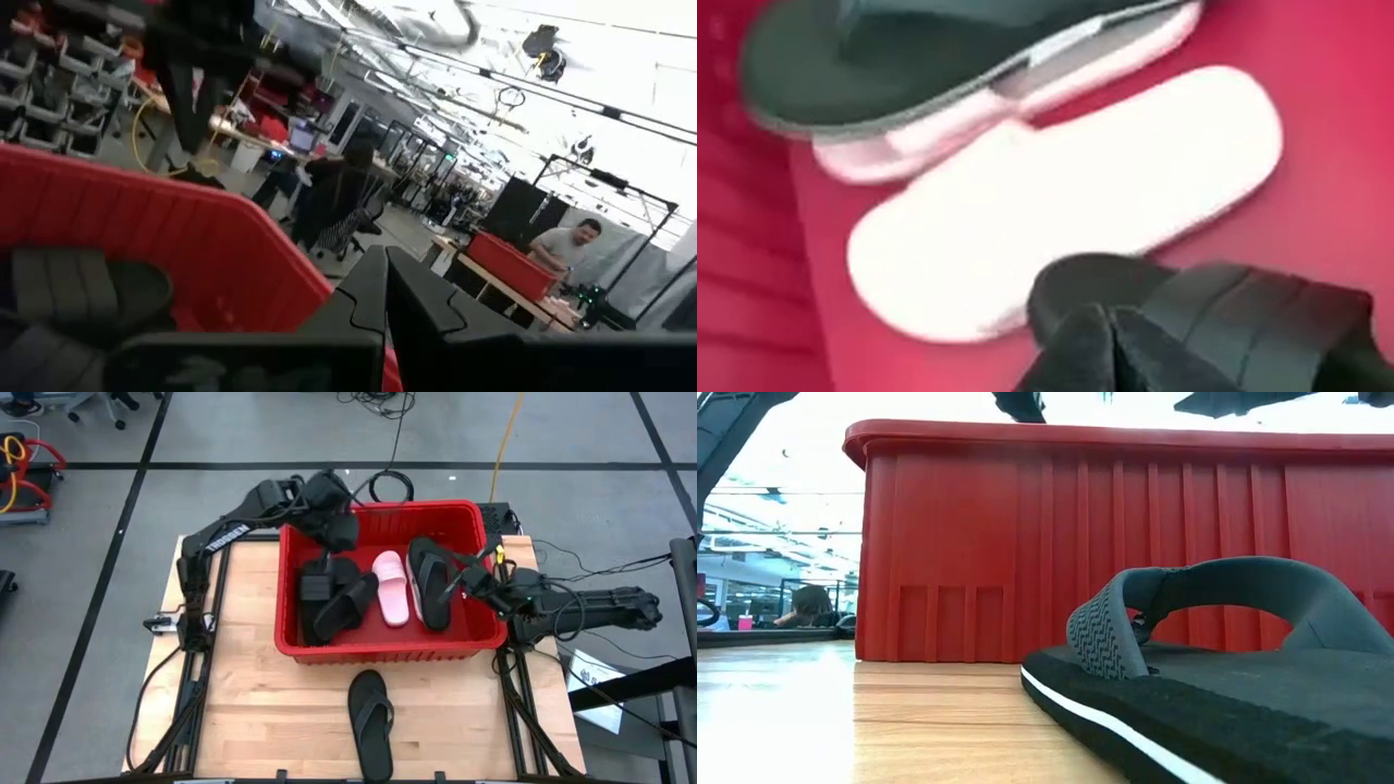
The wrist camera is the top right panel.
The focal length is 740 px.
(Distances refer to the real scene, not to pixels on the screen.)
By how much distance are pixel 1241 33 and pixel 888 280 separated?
9.83 inches

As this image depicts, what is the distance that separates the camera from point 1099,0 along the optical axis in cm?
38.9

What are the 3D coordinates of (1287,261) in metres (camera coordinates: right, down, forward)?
(0.130, 0.036, 0.399)

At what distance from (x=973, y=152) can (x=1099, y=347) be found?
1.071ft

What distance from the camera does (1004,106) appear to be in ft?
1.369

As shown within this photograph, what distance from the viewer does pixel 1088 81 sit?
0.426 meters

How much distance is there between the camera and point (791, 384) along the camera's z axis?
386 millimetres

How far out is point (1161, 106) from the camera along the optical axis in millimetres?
406

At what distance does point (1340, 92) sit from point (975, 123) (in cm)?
20.5

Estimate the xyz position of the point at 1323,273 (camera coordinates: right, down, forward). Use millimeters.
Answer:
(147, 41, 393)

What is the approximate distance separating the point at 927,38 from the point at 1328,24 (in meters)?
0.230

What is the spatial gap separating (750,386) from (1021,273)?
0.464 feet

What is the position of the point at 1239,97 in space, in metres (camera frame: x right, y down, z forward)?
(0.105, -0.053, 0.402)

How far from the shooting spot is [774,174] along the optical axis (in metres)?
0.451

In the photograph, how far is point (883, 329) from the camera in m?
0.438

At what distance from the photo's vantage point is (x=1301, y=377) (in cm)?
26.1

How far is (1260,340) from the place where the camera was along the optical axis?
27.1cm

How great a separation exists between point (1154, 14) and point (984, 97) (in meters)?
0.106
